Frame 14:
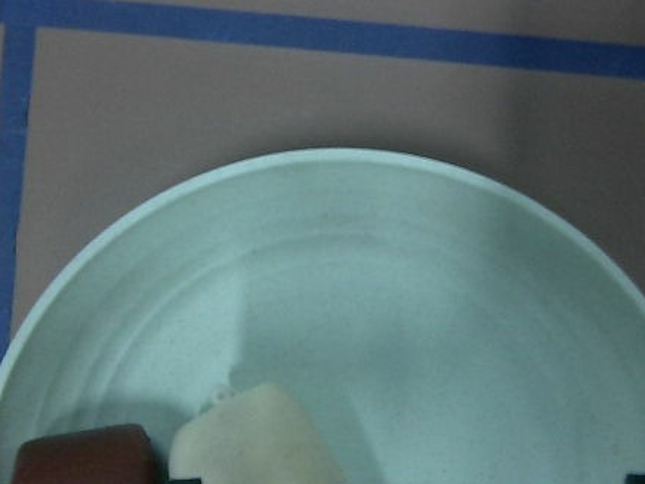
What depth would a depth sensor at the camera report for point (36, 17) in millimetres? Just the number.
212
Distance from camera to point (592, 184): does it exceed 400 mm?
no
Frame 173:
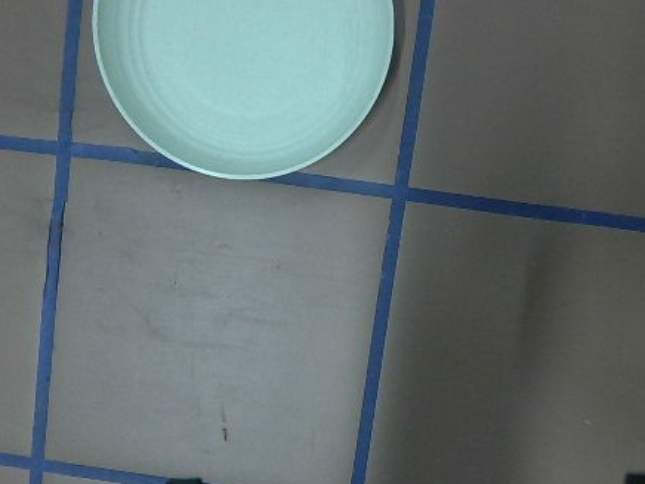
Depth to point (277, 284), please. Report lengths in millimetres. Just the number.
500
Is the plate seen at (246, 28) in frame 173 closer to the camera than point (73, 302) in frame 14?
no
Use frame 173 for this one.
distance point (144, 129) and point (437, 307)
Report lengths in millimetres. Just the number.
240
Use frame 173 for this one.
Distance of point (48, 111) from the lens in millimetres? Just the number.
499
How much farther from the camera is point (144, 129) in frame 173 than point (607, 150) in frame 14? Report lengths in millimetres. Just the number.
275
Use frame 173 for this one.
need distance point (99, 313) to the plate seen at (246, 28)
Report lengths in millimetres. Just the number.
232
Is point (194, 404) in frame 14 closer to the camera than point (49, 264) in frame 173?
yes
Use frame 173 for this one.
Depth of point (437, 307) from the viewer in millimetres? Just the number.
493
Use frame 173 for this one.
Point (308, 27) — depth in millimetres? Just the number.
475
